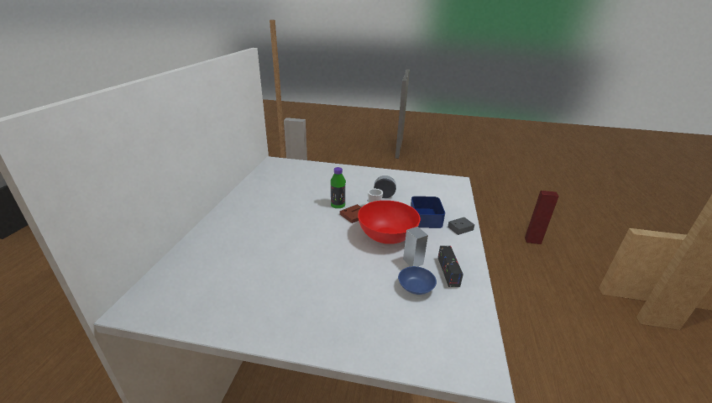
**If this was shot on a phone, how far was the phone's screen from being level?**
approx. 60 degrees

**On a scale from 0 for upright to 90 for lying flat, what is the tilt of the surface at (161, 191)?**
approx. 0 degrees

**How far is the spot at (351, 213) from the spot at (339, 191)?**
approx. 9.0 centimeters

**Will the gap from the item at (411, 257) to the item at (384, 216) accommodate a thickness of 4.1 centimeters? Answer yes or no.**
no

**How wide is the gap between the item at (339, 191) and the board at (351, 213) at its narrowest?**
approx. 2.9 centimeters

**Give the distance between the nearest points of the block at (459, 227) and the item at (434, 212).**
approx. 1.5 centimeters

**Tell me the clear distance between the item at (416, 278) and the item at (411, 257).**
approx. 2.1 centimeters

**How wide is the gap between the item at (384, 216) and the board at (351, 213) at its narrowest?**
approx. 4.3 centimeters

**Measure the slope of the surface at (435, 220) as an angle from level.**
approx. 90 degrees

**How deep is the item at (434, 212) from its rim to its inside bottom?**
approx. 5.1 centimeters

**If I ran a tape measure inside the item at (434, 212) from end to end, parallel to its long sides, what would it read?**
approx. 11.9 centimeters

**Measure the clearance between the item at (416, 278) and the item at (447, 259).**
approx. 3.7 centimeters

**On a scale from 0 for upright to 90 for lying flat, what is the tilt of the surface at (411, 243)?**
approx. 1 degree

